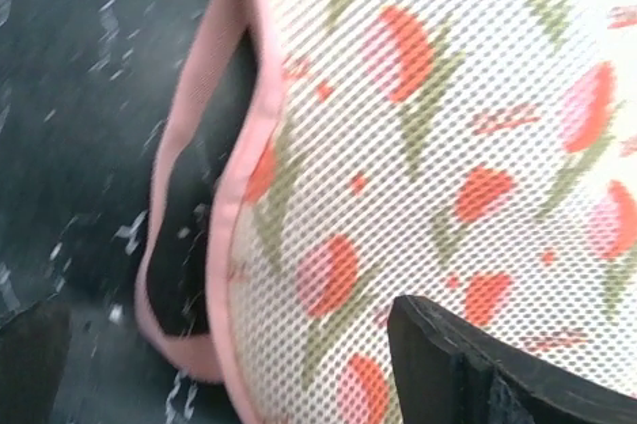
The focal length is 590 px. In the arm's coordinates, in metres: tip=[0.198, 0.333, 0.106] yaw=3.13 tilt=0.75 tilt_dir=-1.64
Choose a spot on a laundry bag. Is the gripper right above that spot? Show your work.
Laundry bag: pixel (471, 180)
Spot straight below the gripper: (224, 273)
Gap right in the picture ~ 0.082 m
Gap up in the picture ~ 0.031 m
Picture right, in the arm's axes = (cos(yaw), sin(yaw)) = (cos(3.13), sin(3.13)) = (-1.000, 0.012)
Picture up, in the arm's axes = (-sin(yaw), cos(yaw)) = (-0.012, -1.000)
Move = gap right * picture right + gap up * picture up = 0.082 * (-1.000, 0.012) + 0.031 * (-0.012, -1.000) = (-0.082, -0.030) m
Goal = tip + move = (0.198, 0.333) + (-0.082, -0.030) = (0.116, 0.303) m
Distance to move = sqrt((-0.082)**2 + (-0.030)**2) = 0.087 m
Lined up (within 0.02 m)? 0.087 >= 0.02, so no
